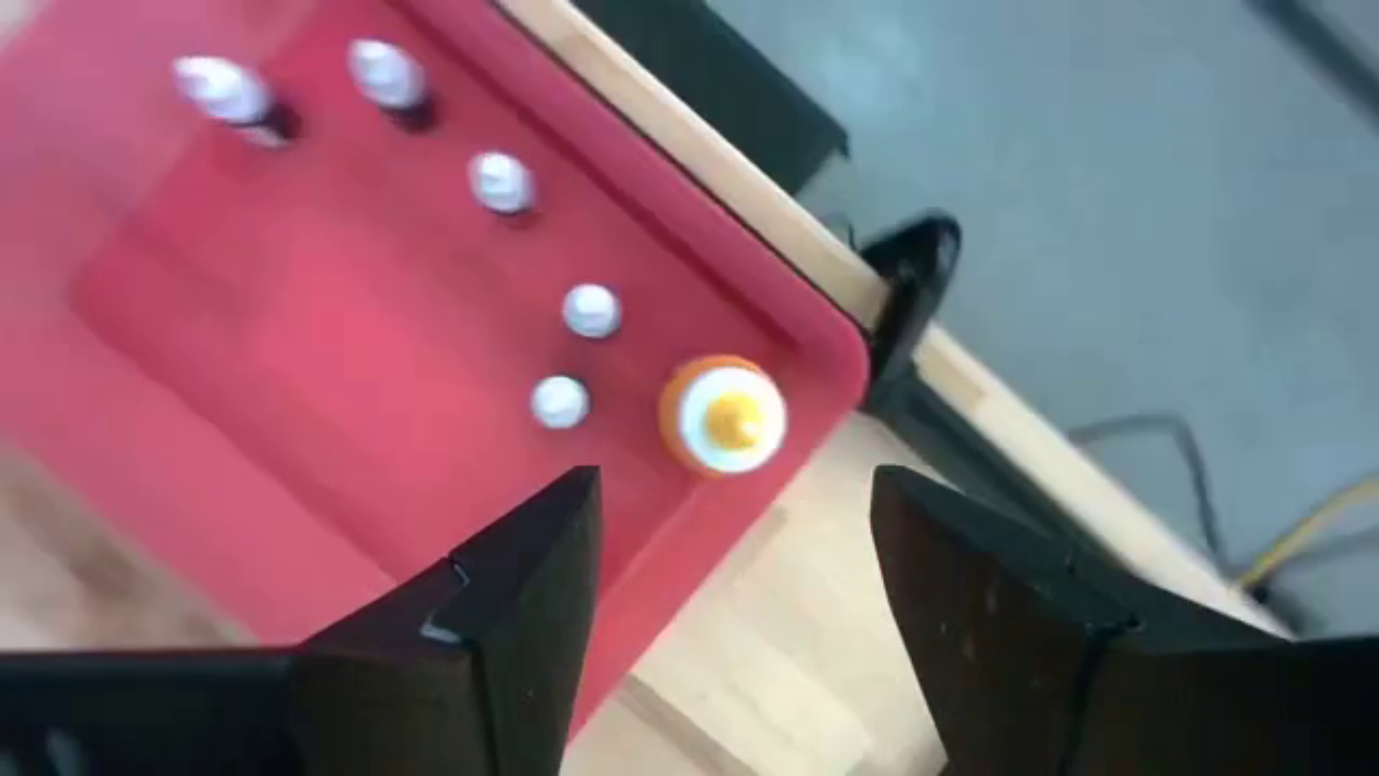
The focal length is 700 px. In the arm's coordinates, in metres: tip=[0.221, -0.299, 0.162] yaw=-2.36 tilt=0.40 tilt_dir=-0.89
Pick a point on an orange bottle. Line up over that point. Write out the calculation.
Orange bottle: at (722, 417)
Going straight down, the gripper lands at: (715, 468)
Offset right in the image ≈ 0.001 m
Offset up in the image ≈ 0.013 m
Image right, in the arm's axes = (cos(yaw), sin(yaw)) = (cos(-2.36), sin(-2.36)) = (-0.710, -0.704)
Image up, in the arm's axes = (-sin(yaw), cos(yaw)) = (0.704, -0.710)
Move = offset right × image right + offset up × image up = 0.001 × (-0.710, -0.704) + 0.013 × (0.704, -0.710) = (0.008, -0.010) m
Goal = tip + move = (0.221, -0.299) + (0.008, -0.010) = (0.229, -0.309) m
Distance to move = √(0.008² + (-0.010)²) = 0.013 m
Lined up before moving (within 0.02 m)? 0.013 < 0.02, so yes
